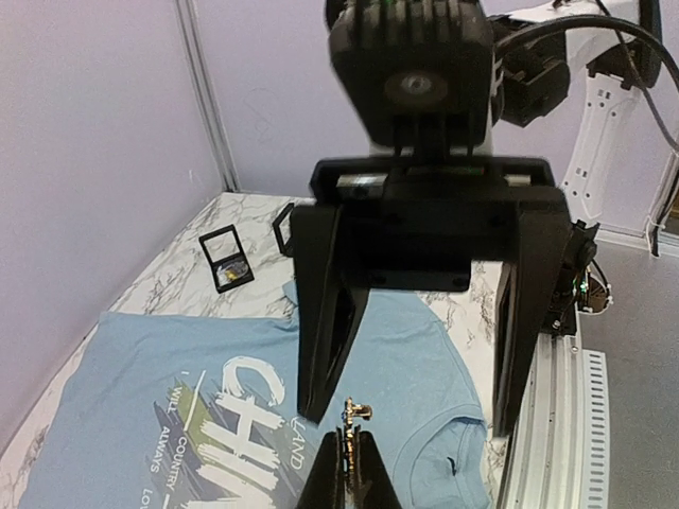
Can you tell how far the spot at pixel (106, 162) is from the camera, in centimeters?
About 56.3 centimetres

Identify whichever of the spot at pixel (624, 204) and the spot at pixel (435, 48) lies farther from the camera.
The spot at pixel (624, 204)

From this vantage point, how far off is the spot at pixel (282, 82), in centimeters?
About 68.7 centimetres

